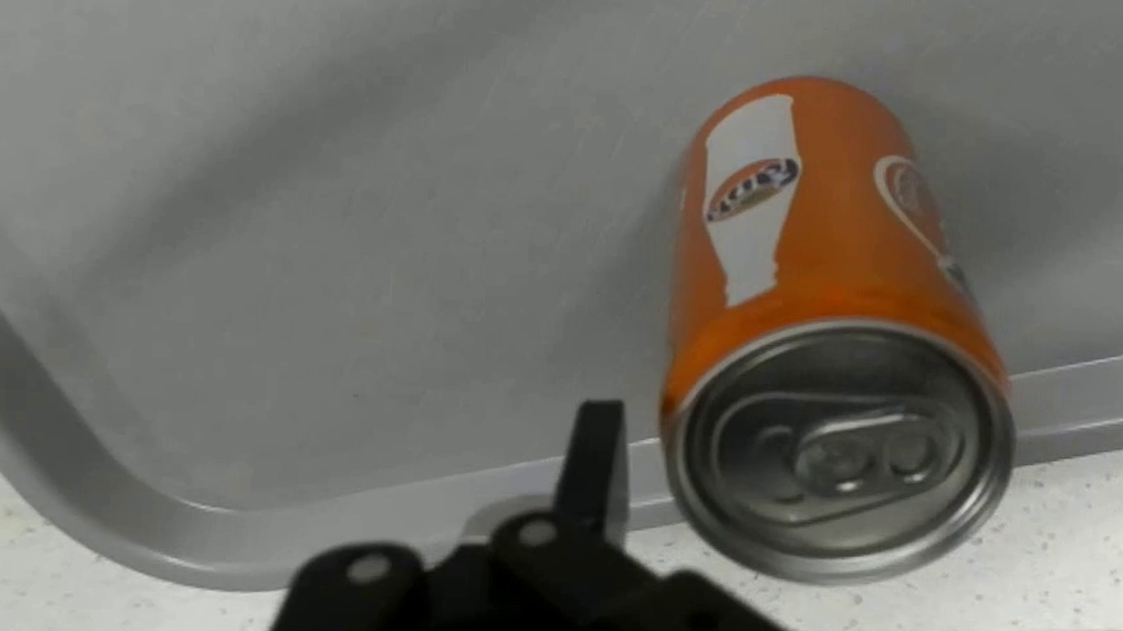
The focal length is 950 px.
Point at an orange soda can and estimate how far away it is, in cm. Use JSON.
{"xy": [834, 233], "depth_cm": 15.5}
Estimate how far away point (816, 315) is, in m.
0.139
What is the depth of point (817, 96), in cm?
20.7
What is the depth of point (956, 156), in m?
0.230
